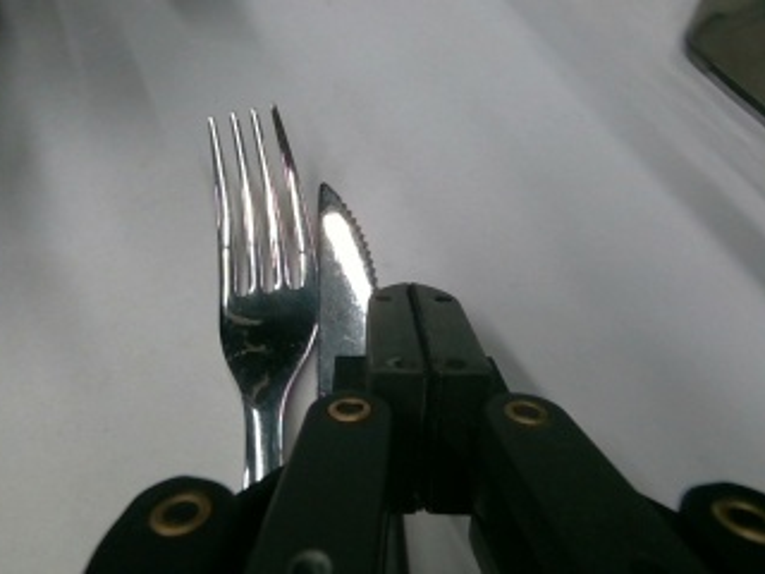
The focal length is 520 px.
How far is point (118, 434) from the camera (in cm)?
11.5
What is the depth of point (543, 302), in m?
0.113
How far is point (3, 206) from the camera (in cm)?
14.9
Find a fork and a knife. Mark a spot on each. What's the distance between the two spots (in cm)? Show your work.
Fork: pixel (266, 249), depth ≈ 11.5 cm
Knife: pixel (347, 278), depth ≈ 10.3 cm
Difference in the image plane ≈ 1.9 cm
Depth difference = 11.5 - 10.3 = 1.2 cm
Distance = sqrt(difference in the image plane^2 + depth difference^2) = sqrt(1.9^2 + 1.2^2) = 2.2 cm
